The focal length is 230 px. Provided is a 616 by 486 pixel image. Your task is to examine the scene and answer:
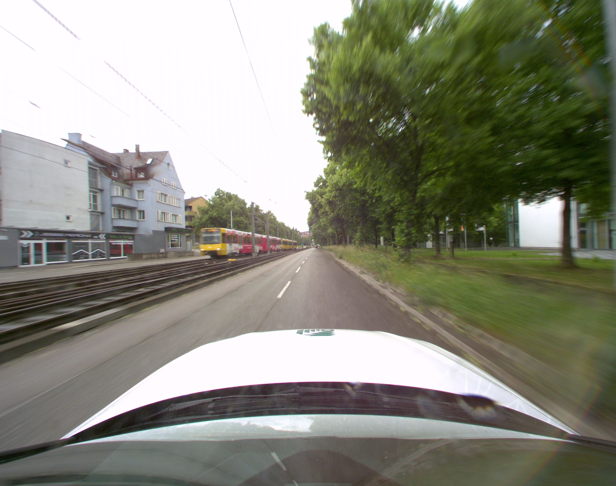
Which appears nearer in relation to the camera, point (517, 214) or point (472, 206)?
point (472, 206)

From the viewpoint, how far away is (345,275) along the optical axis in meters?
11.0

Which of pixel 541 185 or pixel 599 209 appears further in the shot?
pixel 599 209

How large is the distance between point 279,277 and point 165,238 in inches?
1395

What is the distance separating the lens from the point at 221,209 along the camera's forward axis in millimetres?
64591

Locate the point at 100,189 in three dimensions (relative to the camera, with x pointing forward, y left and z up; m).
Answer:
(31.06, 28.54, 6.91)

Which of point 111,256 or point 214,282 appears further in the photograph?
point 111,256

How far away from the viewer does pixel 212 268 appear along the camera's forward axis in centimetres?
1366

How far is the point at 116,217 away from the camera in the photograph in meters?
32.6

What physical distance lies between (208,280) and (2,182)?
29039 mm

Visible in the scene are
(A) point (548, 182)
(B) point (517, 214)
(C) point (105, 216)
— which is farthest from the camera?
(B) point (517, 214)

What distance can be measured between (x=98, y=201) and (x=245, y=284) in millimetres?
35217

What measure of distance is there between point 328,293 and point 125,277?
1123 centimetres

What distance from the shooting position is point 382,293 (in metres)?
6.96

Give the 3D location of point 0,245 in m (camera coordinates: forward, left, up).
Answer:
(18.04, 24.41, -0.28)

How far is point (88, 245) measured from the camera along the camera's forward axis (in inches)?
990

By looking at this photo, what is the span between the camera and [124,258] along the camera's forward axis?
97.3ft

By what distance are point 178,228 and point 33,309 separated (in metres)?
40.1

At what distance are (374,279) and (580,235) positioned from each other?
3938 cm

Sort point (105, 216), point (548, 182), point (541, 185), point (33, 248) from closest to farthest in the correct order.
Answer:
point (548, 182) → point (541, 185) → point (33, 248) → point (105, 216)

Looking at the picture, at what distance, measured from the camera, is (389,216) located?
20476 mm

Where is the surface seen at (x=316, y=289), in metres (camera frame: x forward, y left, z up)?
(7.60, -0.13, -1.56)

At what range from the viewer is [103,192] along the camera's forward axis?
31439 mm
